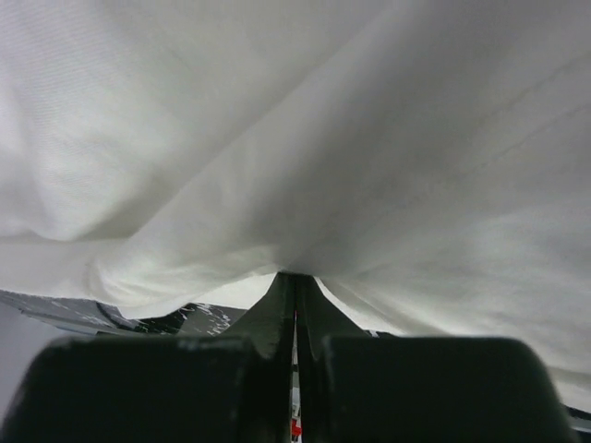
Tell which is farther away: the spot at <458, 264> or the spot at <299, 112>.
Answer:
The spot at <458, 264>
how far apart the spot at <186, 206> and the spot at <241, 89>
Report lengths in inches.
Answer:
Around 1.7 inches
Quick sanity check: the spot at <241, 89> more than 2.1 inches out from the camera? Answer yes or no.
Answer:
Yes
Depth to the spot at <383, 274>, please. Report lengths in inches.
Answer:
Around 4.7 inches
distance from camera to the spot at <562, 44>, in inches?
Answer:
Around 2.1 inches
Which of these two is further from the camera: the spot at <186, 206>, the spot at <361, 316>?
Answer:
The spot at <361, 316>
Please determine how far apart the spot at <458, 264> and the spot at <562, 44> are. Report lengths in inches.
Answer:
Around 2.5 inches
